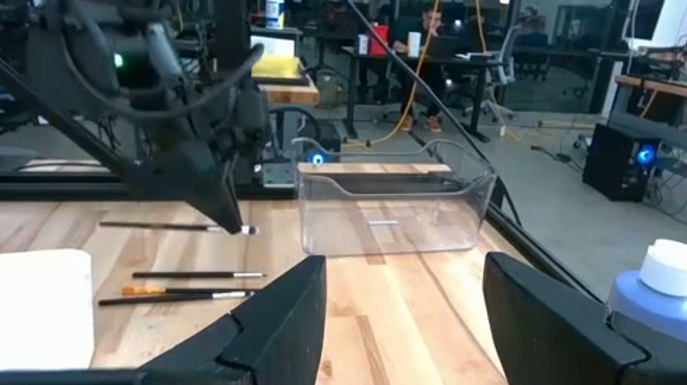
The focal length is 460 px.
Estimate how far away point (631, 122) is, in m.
3.31
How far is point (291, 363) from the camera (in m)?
0.08
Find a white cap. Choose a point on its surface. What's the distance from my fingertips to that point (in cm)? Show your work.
Where the fingertips would meet: at (416, 278), depth ~ 10.9 cm
White cap: at (673, 265), depth ~ 24.3 cm
Ahead = object depth - fingertip depth = 24.3 - 10.9 = 13.4 cm
Right of the fingertips ~ 15.2 cm
Down from the fingertips ~ 1.6 cm
Total distance = sqrt(ahead**2 + right**2 + down**2) = sqrt(13.4**2 + 15.2**2 + 1.6**2) = 20.3 cm
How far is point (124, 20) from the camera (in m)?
0.34
